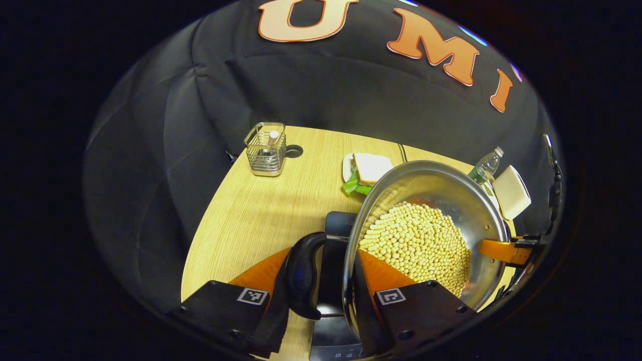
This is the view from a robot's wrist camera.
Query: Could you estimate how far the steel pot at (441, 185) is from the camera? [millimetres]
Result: 182 millimeters
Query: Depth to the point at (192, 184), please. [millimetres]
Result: 531 millimeters
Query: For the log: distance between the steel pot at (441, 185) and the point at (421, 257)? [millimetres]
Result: 117 millimeters
